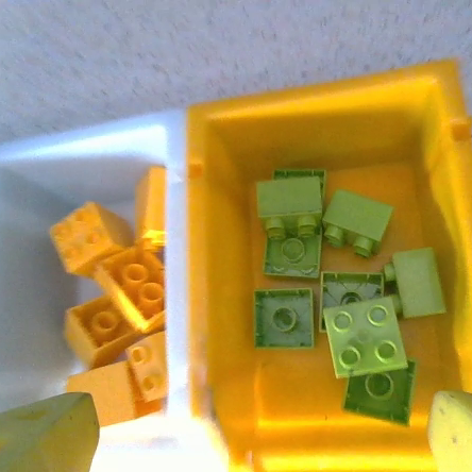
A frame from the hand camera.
Relative to my fingers, the yellow bin at pixel 339,106 is on my right.
The forward offset of the yellow bin at pixel 339,106 from the gripper's fingertips along the gripper's pointing direction is 129 mm.
In image space, the end effector points at the yellow bin at pixel 339,106 after moving up.
